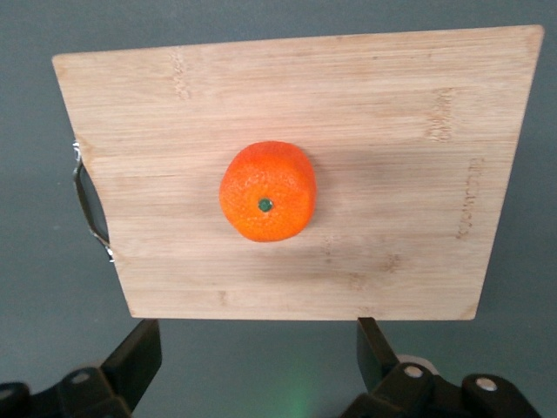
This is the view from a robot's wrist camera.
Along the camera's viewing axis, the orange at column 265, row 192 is 8 in out.
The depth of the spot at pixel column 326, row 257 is 11 in.
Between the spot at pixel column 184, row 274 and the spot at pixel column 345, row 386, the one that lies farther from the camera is the spot at pixel column 345, row 386.
